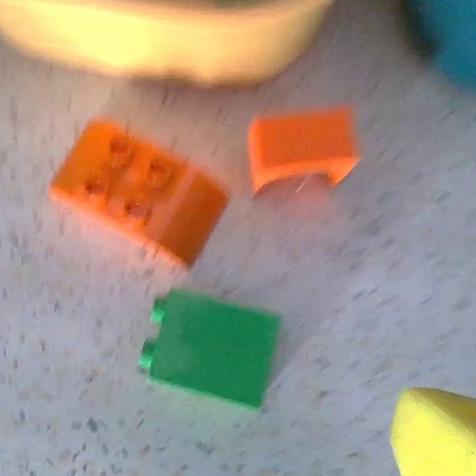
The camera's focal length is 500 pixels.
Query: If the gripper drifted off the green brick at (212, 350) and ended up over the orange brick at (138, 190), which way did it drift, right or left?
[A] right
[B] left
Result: [B] left
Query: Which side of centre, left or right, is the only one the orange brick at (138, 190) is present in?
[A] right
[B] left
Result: [B] left
